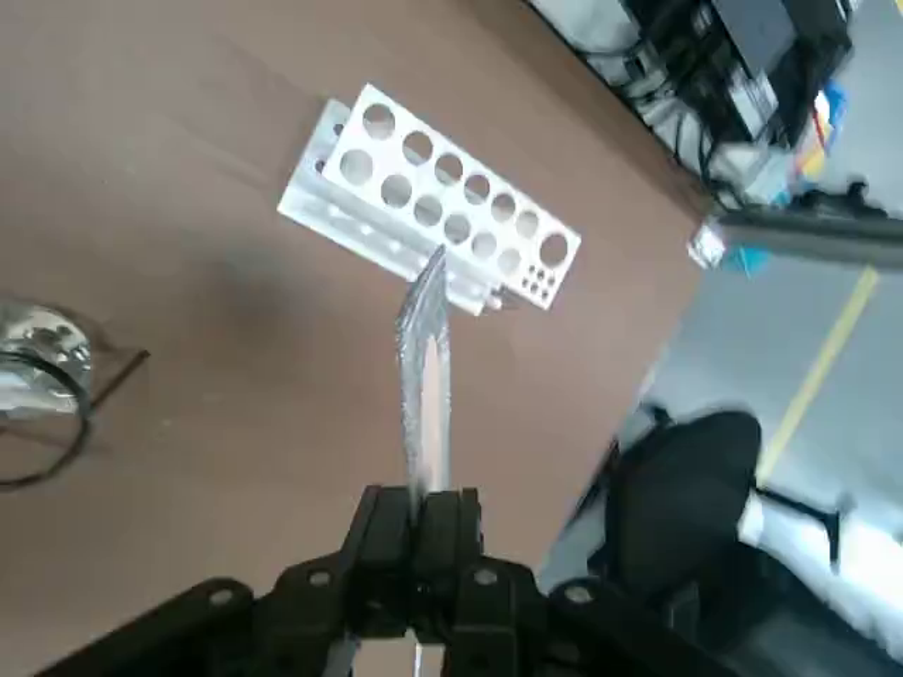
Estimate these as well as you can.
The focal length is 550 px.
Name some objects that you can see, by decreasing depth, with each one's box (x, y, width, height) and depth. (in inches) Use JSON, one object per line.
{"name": "black office chair", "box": [587, 410, 316, 267], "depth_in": 56.3}
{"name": "black electronic device", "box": [624, 0, 227, 147], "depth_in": 21.6}

